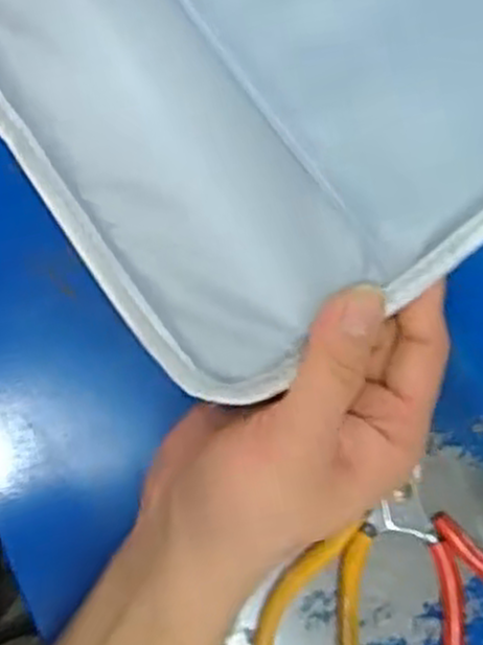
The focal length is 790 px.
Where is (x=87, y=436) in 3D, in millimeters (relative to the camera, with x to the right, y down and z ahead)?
(-117, 84, 624)

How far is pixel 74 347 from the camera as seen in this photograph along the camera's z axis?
631mm

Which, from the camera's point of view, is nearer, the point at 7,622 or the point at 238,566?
the point at 238,566

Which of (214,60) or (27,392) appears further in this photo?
(27,392)

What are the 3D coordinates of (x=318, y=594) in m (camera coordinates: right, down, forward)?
(0.038, 0.131, 0.415)

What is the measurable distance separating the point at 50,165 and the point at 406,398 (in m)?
0.16

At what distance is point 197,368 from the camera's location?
298 mm

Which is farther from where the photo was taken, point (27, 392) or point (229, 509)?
point (27, 392)

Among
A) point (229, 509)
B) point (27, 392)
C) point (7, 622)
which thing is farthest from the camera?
point (27, 392)

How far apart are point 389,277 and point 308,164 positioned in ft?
0.18

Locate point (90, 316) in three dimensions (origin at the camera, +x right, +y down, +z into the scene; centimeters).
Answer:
(-11.9, -0.7, 63.0)

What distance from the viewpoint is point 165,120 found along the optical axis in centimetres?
30.4

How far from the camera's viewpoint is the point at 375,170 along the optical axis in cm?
30.7

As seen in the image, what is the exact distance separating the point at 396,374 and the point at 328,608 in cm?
15.9

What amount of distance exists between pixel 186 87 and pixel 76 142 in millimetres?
48

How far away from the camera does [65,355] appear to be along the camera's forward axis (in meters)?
0.63

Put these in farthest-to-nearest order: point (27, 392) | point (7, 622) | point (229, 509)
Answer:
point (27, 392), point (7, 622), point (229, 509)

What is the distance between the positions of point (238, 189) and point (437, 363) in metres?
0.10

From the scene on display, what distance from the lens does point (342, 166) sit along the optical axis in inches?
12.06

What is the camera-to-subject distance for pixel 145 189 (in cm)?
30.3

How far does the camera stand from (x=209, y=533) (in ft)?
0.99

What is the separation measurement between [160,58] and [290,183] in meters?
0.07

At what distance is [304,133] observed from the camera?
1.007 feet
